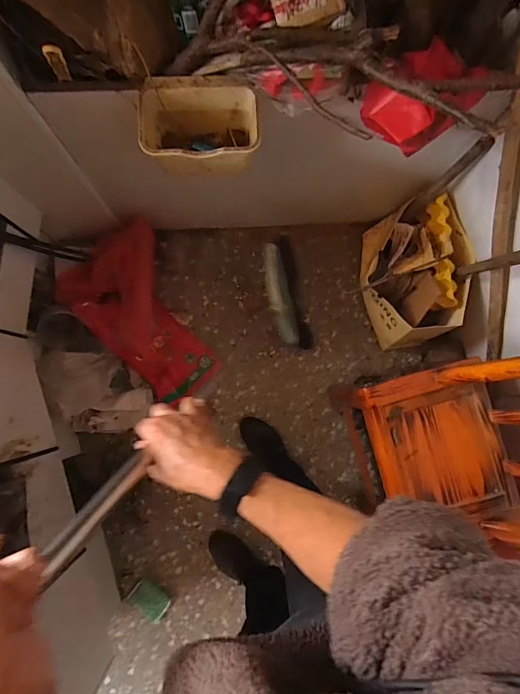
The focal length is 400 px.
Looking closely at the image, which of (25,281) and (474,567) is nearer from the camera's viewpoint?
(474,567)

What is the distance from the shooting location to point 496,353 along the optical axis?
3.420 feet

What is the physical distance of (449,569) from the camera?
0.257 meters

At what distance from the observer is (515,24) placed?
27.56 inches

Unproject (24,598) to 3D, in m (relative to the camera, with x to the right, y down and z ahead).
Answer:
(-0.156, 0.166, 0.269)

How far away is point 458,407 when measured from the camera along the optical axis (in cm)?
90.8

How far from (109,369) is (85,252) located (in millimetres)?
378

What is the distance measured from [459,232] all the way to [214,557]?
1124 millimetres

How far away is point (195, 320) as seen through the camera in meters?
1.270

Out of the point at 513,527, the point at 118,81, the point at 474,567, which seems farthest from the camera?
the point at 513,527

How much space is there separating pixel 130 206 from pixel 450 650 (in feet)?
4.078

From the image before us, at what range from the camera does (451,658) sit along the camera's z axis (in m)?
0.214

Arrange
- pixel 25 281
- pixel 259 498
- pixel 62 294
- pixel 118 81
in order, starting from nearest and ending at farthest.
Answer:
pixel 259 498 < pixel 118 81 < pixel 25 281 < pixel 62 294

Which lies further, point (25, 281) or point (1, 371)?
point (25, 281)

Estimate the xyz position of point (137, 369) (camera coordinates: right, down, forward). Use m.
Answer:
(-0.367, 0.067, 1.212)

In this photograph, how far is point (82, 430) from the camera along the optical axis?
1.229 meters

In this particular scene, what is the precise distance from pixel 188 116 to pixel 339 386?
0.835 m

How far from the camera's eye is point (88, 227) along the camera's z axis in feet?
3.929

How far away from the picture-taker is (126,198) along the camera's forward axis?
118.2 cm

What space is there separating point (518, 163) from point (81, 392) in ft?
3.730

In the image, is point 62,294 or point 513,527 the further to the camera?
point 62,294

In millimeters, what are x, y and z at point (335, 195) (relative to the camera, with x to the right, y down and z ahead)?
(240, -478, 1283)

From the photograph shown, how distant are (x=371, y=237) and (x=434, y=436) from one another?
2.173 ft
